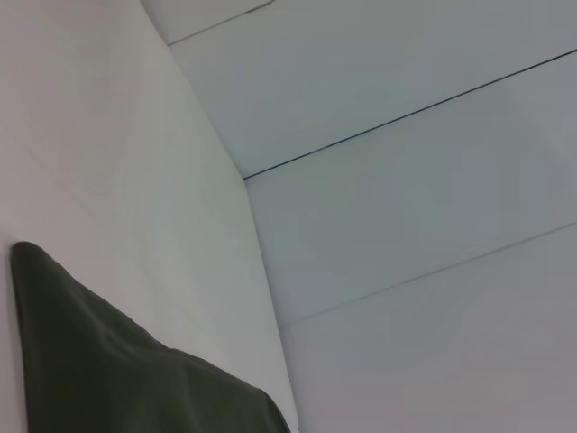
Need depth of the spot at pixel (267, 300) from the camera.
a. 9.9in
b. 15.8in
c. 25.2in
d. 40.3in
d
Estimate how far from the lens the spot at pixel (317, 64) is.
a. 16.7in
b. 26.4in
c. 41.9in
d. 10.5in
c
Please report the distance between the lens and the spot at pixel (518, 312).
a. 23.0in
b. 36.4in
b
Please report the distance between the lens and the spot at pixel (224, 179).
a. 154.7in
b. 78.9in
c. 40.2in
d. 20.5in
c
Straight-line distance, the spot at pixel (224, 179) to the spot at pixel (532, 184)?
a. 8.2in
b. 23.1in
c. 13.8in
b
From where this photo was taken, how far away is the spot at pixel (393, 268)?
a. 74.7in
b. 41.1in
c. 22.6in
b
